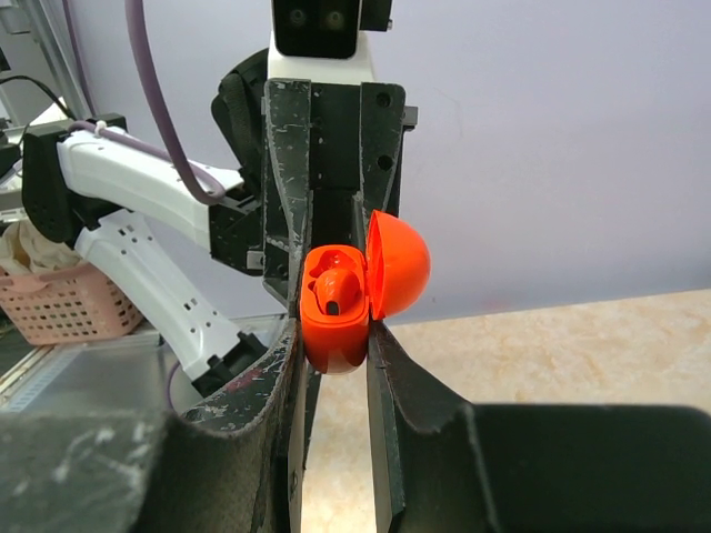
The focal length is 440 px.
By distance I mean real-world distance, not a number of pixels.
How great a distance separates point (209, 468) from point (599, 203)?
0.782 meters

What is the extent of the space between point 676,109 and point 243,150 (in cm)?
65.3

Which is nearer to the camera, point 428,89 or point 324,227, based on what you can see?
point 324,227

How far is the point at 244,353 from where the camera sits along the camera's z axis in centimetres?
49.0

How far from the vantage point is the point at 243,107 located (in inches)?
11.48

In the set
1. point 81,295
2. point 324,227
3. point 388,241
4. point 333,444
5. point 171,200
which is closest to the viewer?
point 388,241

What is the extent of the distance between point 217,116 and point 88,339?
724 mm

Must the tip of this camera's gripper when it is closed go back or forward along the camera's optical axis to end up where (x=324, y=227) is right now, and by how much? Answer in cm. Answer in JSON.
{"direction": "forward", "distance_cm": 6.7}

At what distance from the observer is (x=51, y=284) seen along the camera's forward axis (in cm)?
77.9

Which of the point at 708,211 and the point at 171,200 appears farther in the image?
the point at 708,211

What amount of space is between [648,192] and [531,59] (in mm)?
290

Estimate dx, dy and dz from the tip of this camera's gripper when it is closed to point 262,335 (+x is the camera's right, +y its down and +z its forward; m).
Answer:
(-0.162, 0.098, 0.630)

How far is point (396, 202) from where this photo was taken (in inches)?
7.94

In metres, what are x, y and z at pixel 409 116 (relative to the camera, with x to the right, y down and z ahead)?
(0.027, -0.078, 0.219)

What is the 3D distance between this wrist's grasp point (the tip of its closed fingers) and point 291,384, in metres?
0.053

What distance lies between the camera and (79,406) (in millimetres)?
687

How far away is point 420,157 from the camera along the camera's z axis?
2.241ft

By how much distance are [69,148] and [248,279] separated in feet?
1.430

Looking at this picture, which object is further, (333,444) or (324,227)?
(333,444)

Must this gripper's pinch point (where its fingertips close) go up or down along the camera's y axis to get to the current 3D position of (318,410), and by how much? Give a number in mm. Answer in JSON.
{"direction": "down", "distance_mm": 172}

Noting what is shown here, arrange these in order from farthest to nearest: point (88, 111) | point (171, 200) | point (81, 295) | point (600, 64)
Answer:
point (81, 295), point (88, 111), point (600, 64), point (171, 200)

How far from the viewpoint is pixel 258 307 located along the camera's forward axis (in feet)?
2.732

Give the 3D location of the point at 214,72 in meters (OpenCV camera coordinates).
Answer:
(-0.208, -0.293, 0.642)

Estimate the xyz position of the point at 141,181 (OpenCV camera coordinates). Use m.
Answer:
(-0.187, -0.078, 0.379)

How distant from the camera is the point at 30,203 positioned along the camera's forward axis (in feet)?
1.422

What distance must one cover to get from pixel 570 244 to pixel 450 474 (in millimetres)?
776

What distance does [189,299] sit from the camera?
0.475m
